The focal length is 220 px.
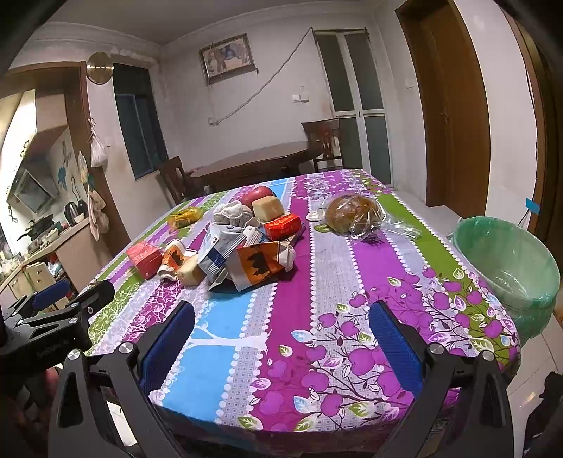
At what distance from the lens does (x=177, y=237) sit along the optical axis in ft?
1.739

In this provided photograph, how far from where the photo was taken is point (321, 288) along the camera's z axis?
0.844 ft

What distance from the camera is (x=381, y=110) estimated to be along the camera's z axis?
2.498 m

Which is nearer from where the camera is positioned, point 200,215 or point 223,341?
point 223,341

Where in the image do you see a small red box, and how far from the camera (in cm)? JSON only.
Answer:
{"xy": [283, 225], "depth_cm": 36.5}

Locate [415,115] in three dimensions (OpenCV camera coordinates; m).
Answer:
(1.701, -1.573, 2.013)

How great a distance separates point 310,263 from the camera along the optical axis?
31.0cm

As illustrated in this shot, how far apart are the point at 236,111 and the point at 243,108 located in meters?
0.115

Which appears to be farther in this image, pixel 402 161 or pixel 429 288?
pixel 402 161

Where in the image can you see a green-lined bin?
(506,261)

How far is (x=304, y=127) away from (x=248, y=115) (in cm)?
81.4

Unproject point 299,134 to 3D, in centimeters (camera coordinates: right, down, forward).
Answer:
(26.1, -147.0, 277.1)

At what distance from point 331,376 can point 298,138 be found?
3061 mm

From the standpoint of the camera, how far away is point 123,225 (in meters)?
1.851

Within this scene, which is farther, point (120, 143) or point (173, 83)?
point (173, 83)

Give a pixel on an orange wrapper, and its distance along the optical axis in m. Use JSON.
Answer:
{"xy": [258, 262], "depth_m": 0.279}

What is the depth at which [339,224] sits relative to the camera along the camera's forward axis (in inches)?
14.07

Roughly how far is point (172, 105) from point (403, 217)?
3678 mm

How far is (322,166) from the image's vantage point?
287.7cm

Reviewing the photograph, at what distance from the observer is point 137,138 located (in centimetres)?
222.1
